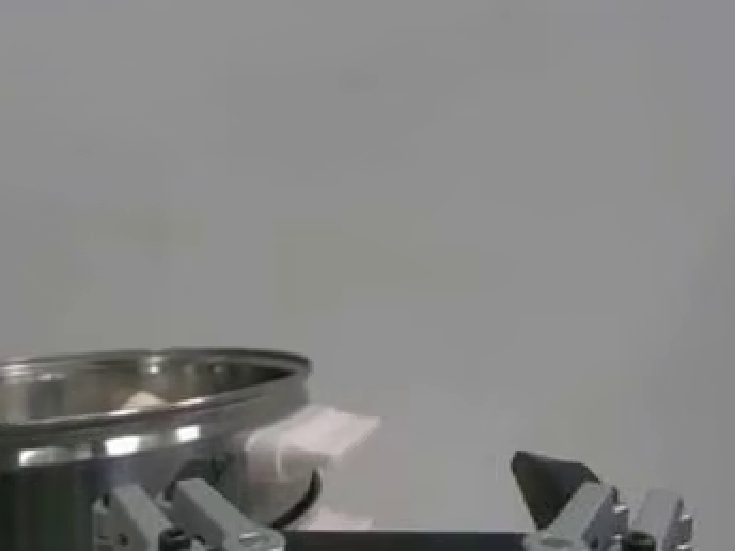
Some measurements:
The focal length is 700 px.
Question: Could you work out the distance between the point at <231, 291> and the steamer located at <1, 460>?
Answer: About 47 centimeters

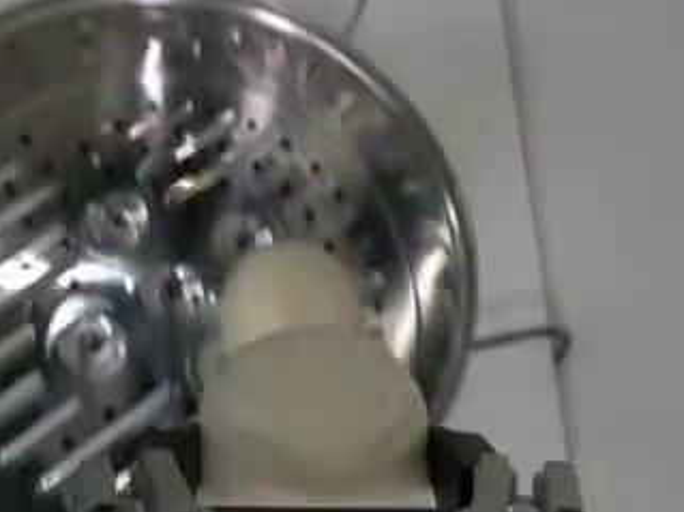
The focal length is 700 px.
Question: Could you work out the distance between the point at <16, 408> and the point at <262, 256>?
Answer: About 15 centimeters

